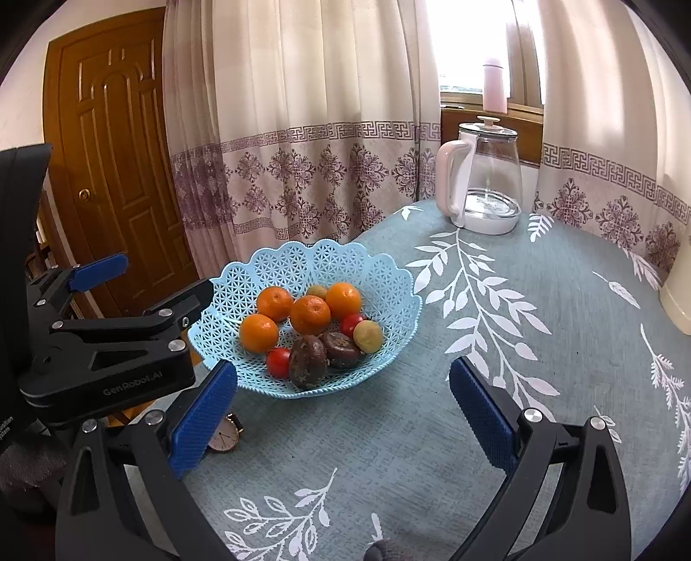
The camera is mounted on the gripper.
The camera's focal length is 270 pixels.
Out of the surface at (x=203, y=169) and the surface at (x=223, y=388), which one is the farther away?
The surface at (x=203, y=169).
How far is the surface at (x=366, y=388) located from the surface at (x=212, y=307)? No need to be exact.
~17cm.
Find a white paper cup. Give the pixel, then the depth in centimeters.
Can't see any white paper cup.
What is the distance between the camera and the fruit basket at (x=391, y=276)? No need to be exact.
~28cm.
